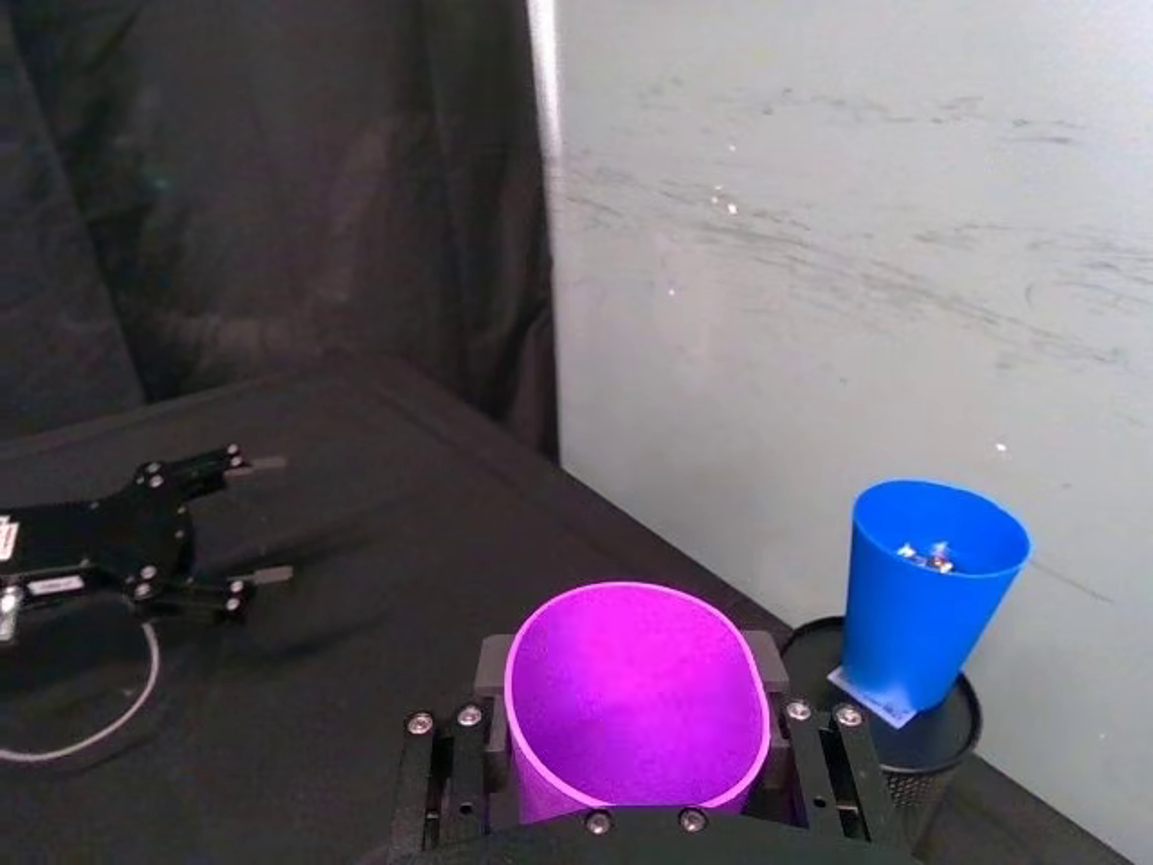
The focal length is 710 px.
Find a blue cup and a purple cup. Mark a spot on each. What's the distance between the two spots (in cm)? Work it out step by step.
Blue cup: pixel (914, 617), depth: about 25.5 cm
Purple cup: pixel (635, 694), depth: about 16.7 cm
Gap in the image plane: about 10.9 cm
Depth gap = 25.5 - 16.7 = 8.8 cm
Distance = sqrt(gap in the image plane^2 + depth gap^2) = sqrt(10.9^2 + 8.8^2) = 14.0 cm
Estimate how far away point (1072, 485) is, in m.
0.54
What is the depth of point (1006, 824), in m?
0.34
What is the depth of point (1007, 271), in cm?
53.5
